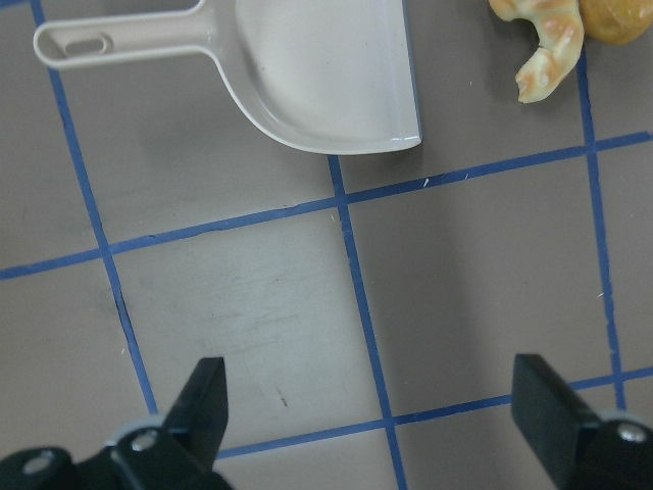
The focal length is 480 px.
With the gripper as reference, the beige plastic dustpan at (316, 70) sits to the left.
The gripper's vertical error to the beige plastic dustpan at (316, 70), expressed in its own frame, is 13 cm up.
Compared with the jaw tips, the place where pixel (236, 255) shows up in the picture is higher.
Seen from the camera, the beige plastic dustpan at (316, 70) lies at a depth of 43 cm.
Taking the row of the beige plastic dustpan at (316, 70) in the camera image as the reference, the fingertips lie below it.
